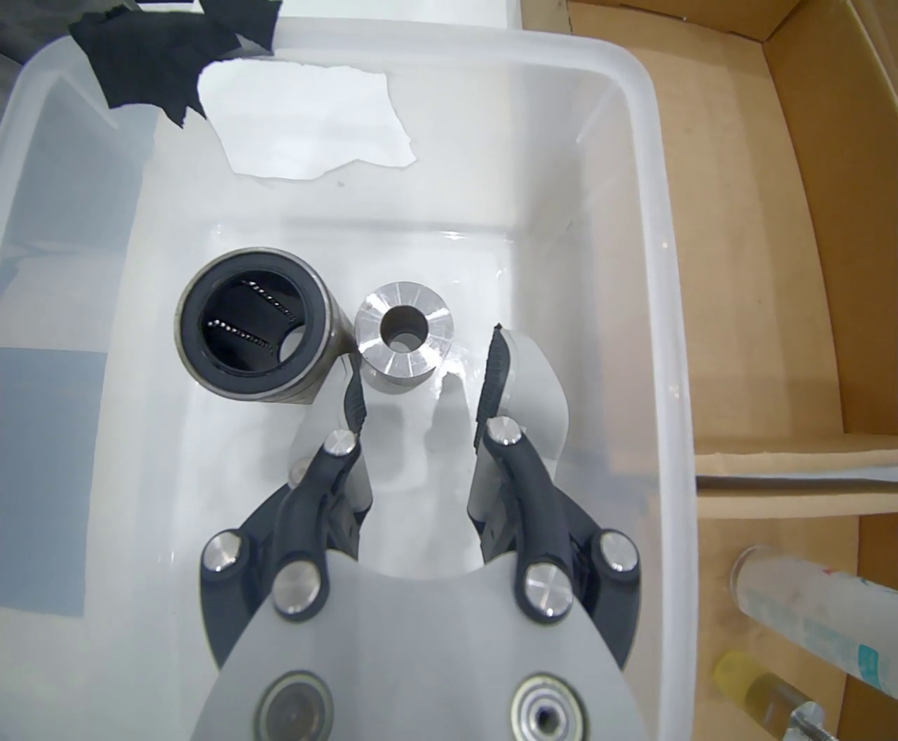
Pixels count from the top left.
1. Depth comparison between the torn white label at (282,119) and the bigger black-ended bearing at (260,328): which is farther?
bigger black-ended bearing
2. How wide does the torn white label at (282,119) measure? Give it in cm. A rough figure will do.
7
